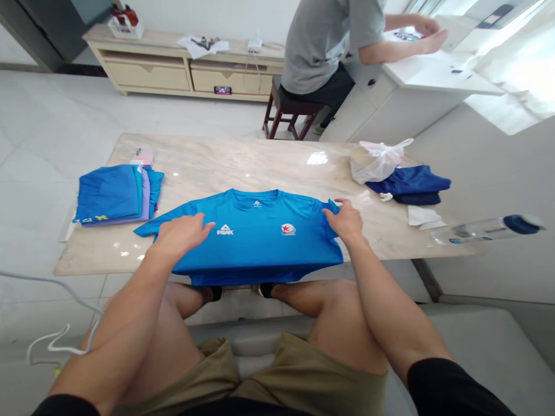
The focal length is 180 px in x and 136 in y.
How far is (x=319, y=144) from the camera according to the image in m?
0.887

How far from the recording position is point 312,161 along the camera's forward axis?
2.594 feet

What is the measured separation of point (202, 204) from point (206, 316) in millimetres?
696

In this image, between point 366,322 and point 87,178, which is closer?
point 366,322

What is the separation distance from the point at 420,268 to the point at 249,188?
3.955 ft

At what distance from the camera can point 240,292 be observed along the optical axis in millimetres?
859

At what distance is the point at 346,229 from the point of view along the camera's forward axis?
1.468ft

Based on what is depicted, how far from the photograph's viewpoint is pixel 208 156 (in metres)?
0.692

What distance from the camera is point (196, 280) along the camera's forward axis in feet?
2.143

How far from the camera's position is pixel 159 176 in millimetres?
576

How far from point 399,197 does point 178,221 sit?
0.789m

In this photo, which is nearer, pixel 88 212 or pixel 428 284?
pixel 88 212

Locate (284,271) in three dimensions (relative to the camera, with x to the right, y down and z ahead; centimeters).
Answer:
(2.3, 34.1, 73.6)

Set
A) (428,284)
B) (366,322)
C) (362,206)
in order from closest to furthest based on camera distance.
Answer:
(366,322) → (362,206) → (428,284)

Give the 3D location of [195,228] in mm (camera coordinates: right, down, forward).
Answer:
(-167, 54, 345)

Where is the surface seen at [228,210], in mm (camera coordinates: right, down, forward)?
(-167, 11, 582)

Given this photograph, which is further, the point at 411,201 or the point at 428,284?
the point at 428,284

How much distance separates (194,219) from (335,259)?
0.446 meters

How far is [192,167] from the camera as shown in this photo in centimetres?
64.5

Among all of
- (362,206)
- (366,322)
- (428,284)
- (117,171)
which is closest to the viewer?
(366,322)

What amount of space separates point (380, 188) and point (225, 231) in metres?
0.637

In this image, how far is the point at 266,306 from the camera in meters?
0.849

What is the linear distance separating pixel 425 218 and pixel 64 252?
1146mm
